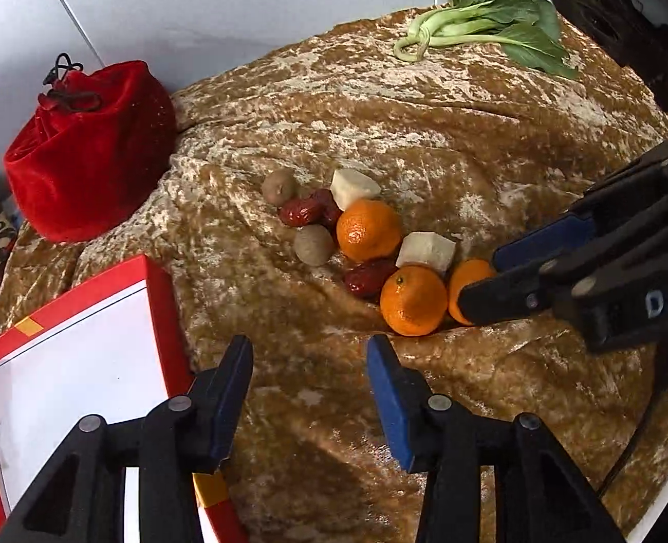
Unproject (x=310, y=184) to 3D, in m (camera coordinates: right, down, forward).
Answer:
(-0.015, -0.055, 0.196)

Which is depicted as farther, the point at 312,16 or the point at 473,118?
the point at 312,16

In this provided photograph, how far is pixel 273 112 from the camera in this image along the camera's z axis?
0.724ft

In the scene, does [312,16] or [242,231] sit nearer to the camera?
[242,231]

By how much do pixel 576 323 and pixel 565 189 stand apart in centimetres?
15.5

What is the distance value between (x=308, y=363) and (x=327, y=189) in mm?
99

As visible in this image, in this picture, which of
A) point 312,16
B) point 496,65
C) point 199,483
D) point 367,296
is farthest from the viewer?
point 312,16

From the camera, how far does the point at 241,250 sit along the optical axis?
0.593 feet

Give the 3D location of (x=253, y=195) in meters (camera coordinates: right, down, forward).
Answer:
(-0.050, -0.047, 0.190)

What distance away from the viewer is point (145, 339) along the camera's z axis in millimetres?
163

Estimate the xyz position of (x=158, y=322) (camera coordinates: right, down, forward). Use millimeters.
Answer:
(-89, 27, 142)

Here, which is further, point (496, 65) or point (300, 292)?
point (496, 65)

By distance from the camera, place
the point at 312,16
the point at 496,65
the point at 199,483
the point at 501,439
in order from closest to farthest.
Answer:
the point at 501,439, the point at 199,483, the point at 496,65, the point at 312,16

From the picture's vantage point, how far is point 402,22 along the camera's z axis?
28.0 cm

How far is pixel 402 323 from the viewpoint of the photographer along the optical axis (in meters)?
0.146

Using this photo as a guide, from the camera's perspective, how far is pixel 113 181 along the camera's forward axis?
177 millimetres

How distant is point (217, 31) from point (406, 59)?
19.2 centimetres

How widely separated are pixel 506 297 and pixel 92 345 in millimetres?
235

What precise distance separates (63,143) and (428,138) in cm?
25.7

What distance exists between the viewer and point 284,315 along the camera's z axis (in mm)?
165

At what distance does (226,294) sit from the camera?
0.563ft

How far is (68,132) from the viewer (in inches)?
5.60

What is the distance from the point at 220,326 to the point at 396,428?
0.116 m
